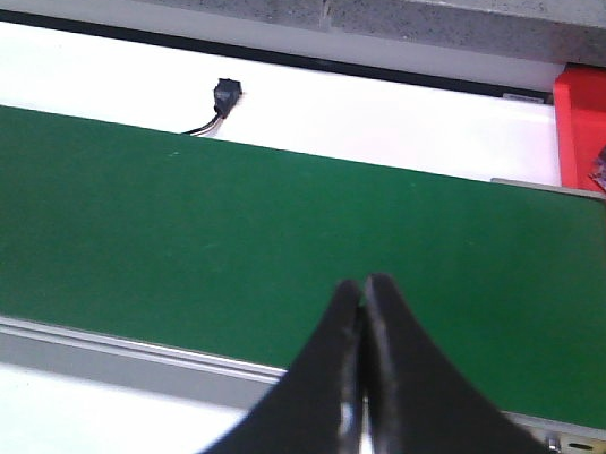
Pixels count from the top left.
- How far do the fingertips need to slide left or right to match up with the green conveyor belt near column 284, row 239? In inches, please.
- Left: 1.9 in
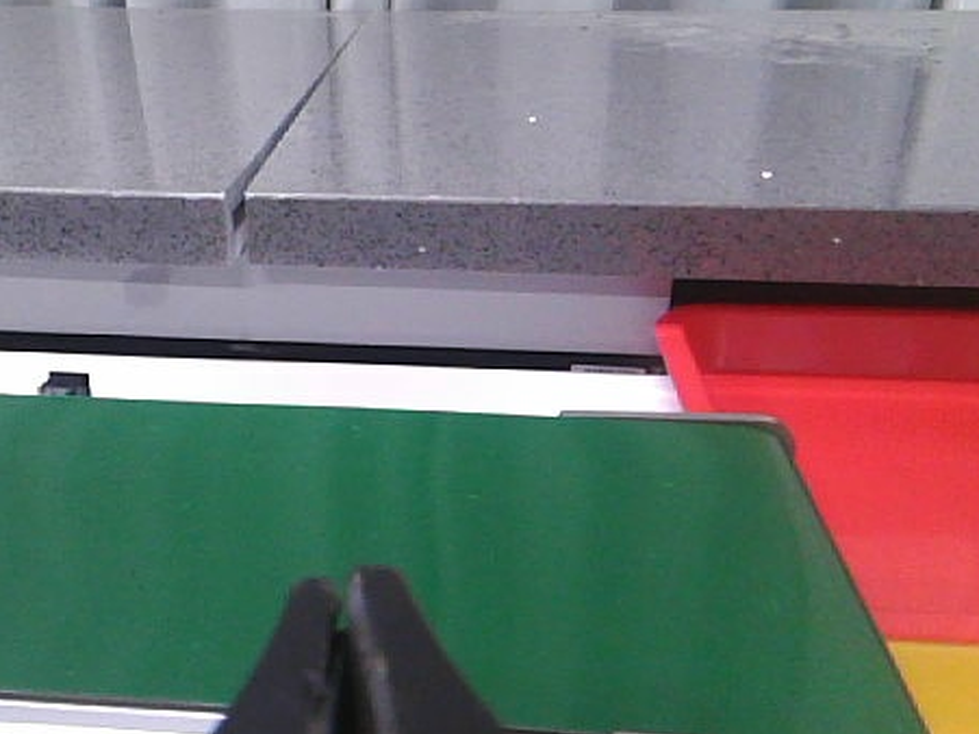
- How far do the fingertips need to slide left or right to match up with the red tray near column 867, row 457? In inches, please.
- Right: 9.1 in
